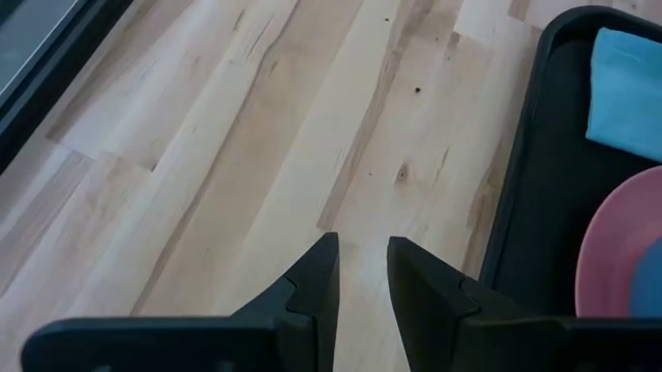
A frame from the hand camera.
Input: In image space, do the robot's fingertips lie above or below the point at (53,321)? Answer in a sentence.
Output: The robot's fingertips appear above the point at (53,321) in the 2D image.
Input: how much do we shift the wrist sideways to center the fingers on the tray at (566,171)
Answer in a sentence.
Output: Seen from the wrist camera, the tray at (566,171) is offset from the fingertips by 19.0 centimeters right.
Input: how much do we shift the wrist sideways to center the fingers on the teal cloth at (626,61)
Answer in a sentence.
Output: Seen from the wrist camera, the teal cloth at (626,61) is offset from the fingertips by 25.9 centimeters right.
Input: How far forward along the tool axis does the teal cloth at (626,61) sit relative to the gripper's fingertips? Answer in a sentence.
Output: The gripper's remaining advance to be level with the teal cloth at (626,61) is 23.3 centimeters.
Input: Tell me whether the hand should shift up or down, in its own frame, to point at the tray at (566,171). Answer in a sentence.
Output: For pointing at the tray at (566,171), the required vertical shift in the gripper's frame is down.
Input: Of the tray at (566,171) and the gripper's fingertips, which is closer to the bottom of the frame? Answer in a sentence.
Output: The gripper's fingertips are nearer the bottom of the frame than the tray at (566,171).
